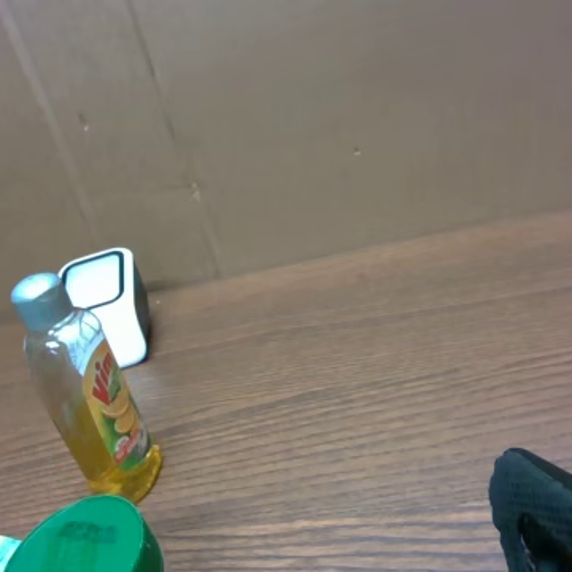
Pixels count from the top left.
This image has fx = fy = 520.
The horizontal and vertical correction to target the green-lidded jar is 6.8 cm to the left and 12.6 cm down.
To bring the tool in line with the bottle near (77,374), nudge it left.
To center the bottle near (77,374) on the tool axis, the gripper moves 10.5 cm to the left and 11.0 cm down.
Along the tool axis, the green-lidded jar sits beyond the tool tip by 8.7 cm.
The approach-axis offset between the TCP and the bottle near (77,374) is 19.1 cm.
